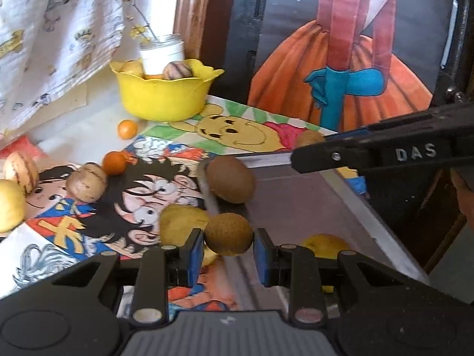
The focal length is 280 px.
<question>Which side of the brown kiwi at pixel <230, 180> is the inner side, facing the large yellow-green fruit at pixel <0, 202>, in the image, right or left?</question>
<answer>left</answer>
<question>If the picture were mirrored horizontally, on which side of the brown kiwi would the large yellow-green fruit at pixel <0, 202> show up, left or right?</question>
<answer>right</answer>
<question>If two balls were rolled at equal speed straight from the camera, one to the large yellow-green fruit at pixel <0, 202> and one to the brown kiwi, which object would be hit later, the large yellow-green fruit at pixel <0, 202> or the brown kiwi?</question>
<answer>the brown kiwi</answer>
